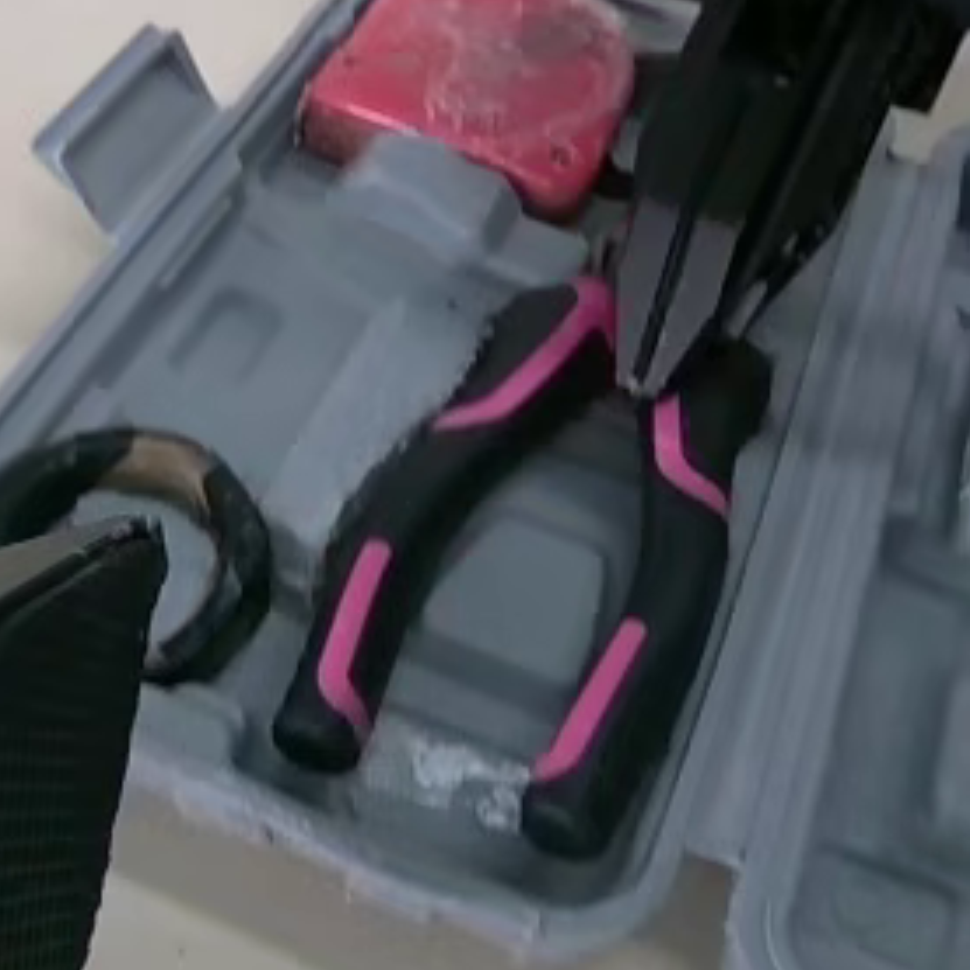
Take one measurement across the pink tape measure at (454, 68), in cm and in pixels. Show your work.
Real size ≈ 5.9 cm
Endpoints: (343, 41), (626, 110)
Size in pixels = sqrt((626 - 343)^2 + (110 - 41)^2) = 291 px
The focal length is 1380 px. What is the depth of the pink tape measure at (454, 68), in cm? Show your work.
Distance from the camera = focal length * real size / size in pixels = 1380 * 5.9 / 291 = 28.0 cm
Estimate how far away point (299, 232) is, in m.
0.26
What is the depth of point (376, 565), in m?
0.20
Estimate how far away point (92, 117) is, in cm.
23.1
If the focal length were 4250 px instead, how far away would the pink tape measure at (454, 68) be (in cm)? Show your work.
Distance from the camera = focal length * real size / size in pixels = 4250 * 5.9 / 291 = 86.2 cm
